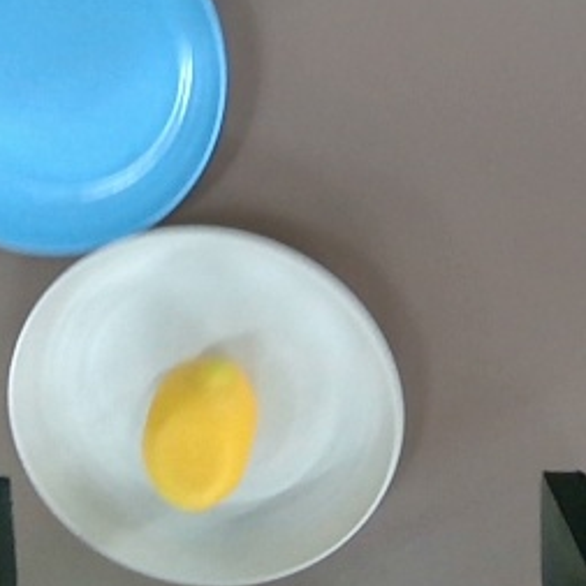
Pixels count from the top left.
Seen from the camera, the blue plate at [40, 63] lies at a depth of 48cm.
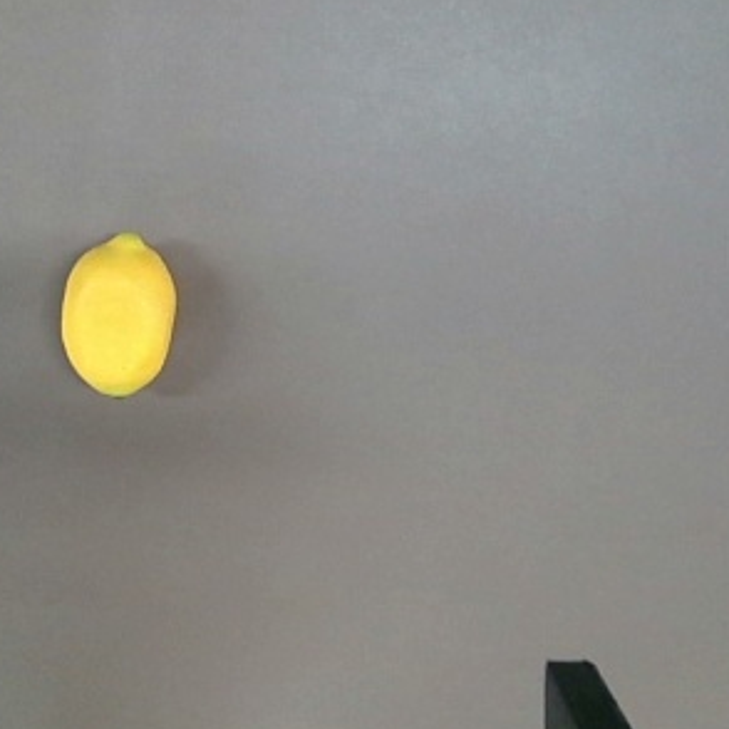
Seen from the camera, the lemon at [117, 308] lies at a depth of 52cm.
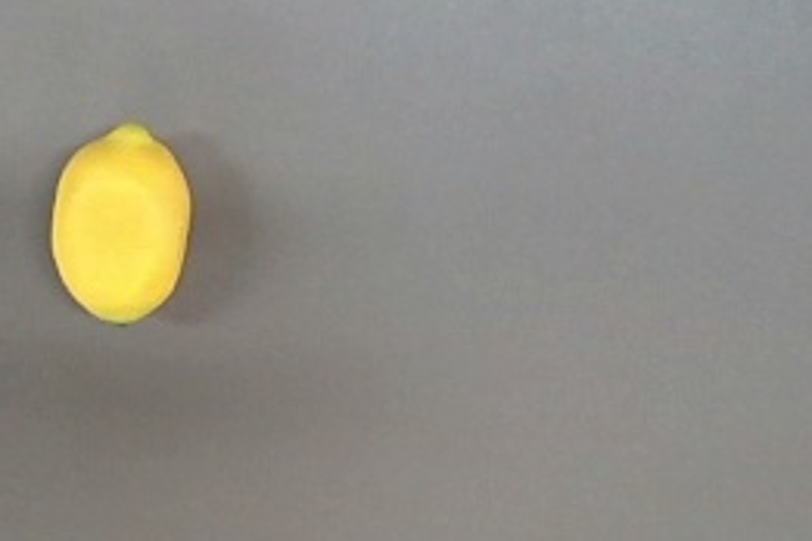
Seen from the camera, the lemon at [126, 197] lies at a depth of 53cm.
